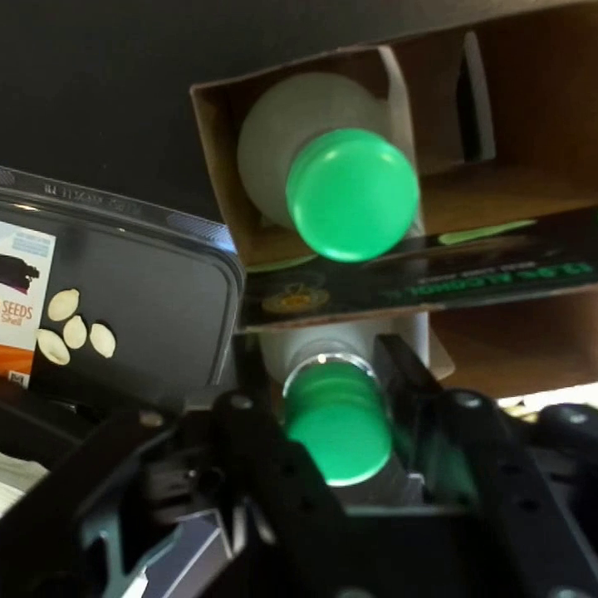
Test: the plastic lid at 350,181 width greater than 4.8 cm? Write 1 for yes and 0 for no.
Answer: 0
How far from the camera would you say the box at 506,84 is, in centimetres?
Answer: It's about 24.6 cm away.
